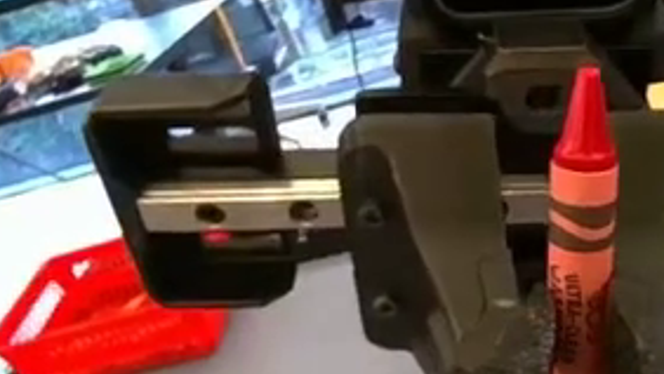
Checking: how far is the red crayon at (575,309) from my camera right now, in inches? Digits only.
3.4
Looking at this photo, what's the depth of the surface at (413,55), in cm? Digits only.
17.1
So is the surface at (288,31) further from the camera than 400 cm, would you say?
no
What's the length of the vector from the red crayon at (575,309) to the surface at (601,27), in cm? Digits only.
9.5
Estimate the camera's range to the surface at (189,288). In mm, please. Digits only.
190
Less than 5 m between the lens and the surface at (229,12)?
yes
